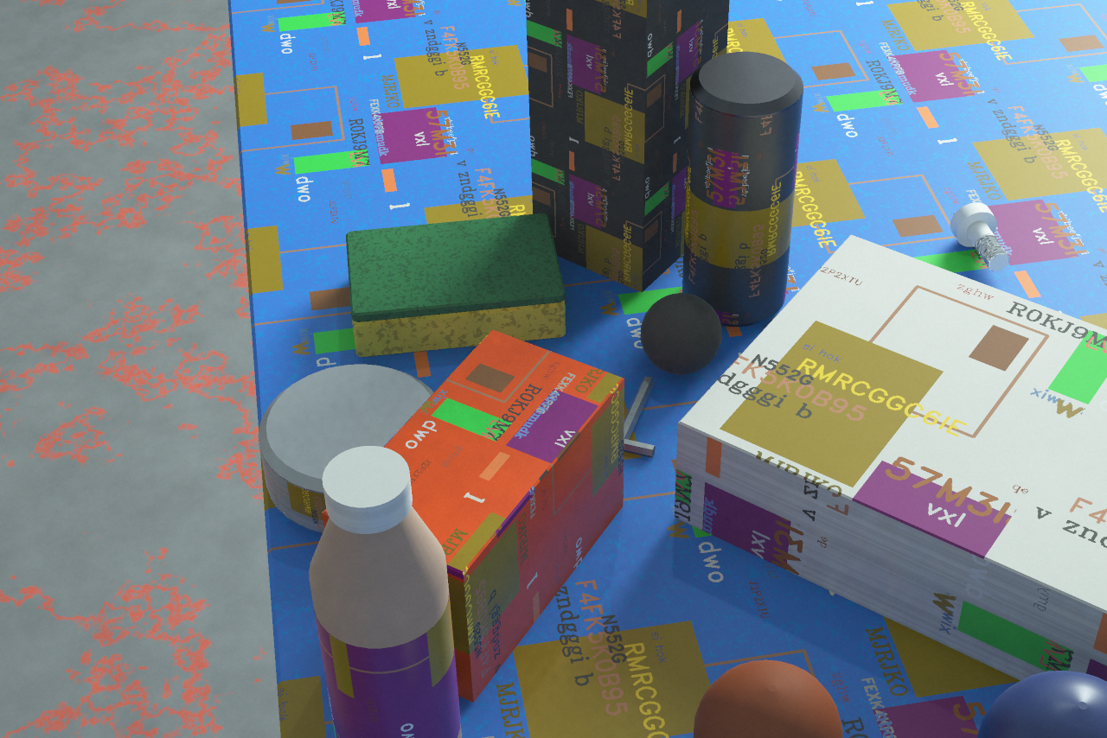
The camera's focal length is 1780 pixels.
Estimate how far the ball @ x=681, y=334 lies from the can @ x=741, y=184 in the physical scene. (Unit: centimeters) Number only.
7.6

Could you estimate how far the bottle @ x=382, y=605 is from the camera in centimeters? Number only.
62.0

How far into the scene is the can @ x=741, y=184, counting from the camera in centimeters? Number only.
83.7

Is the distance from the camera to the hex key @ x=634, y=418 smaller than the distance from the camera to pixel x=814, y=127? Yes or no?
Yes.

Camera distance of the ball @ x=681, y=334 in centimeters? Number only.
84.8

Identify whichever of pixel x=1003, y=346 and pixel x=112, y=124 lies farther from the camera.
pixel x=112, y=124

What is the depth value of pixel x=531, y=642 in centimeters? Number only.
75.0

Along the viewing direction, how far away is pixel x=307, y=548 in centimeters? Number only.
79.3

